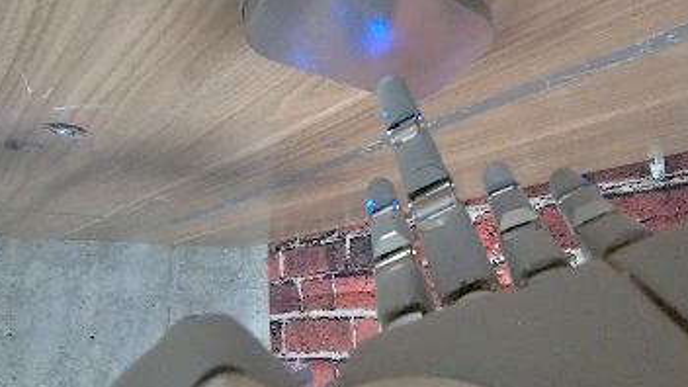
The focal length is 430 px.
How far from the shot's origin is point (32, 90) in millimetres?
290

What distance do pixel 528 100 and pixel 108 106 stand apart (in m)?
0.282

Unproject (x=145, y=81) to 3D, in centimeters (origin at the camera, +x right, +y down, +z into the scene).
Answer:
(-11.3, -6.1, 27.8)

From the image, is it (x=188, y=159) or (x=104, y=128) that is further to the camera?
(x=188, y=159)

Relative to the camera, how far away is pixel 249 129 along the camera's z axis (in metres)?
0.350

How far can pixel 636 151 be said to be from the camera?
16.01 inches

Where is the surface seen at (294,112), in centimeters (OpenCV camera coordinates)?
(-3.2, -5.3, 31.7)

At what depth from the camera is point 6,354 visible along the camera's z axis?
770mm

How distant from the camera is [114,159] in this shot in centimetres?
41.3

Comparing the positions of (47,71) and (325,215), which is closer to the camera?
(47,71)

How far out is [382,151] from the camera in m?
0.403

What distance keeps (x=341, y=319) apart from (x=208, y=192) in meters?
0.392

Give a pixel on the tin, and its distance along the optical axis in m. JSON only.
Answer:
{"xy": [368, 4], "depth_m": 0.168}

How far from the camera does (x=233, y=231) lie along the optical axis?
806 millimetres

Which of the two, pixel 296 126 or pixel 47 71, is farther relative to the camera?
pixel 296 126

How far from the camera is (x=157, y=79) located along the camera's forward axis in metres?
0.275

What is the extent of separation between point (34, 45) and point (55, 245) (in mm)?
688

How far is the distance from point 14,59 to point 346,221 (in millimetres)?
549
